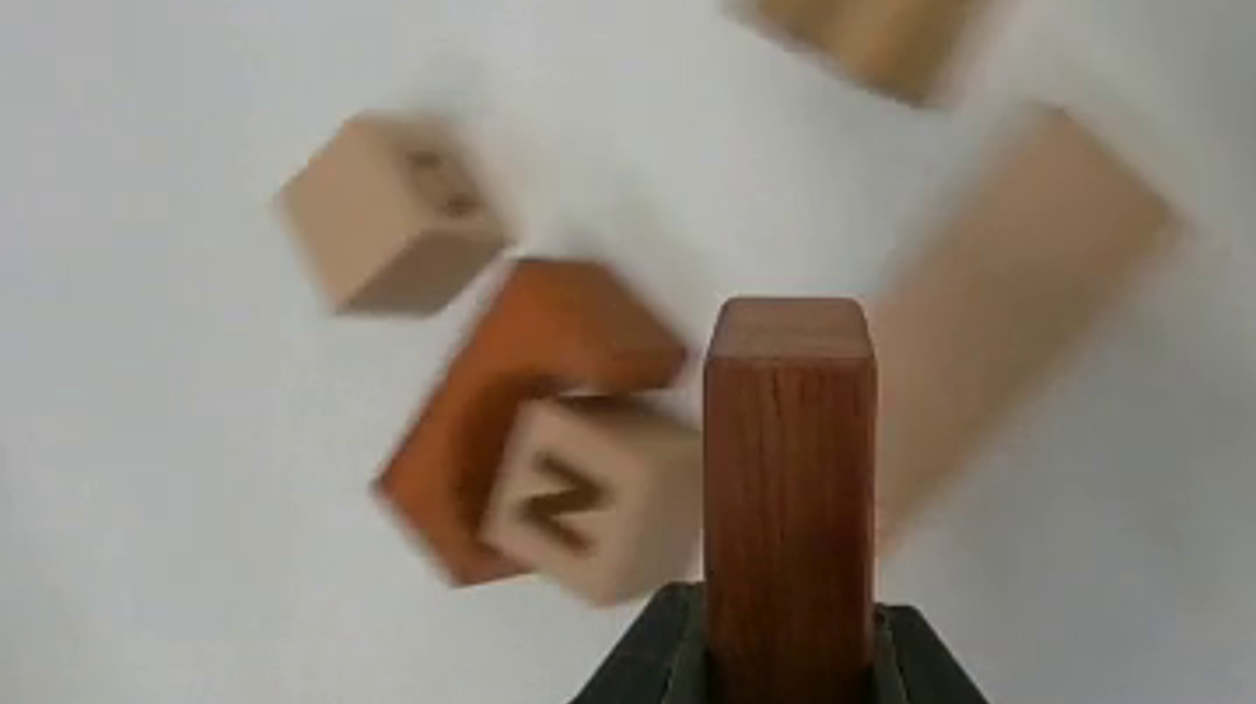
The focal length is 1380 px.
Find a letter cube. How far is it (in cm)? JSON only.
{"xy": [582, 495], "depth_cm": 25.5}
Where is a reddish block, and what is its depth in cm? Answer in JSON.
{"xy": [498, 390], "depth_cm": 25.9}
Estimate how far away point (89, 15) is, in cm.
35.7
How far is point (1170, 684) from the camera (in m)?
0.228
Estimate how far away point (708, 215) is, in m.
0.268
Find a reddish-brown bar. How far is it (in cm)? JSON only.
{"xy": [788, 418], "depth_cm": 11.7}
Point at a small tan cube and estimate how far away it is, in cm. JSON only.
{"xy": [393, 211], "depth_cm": 27.2}
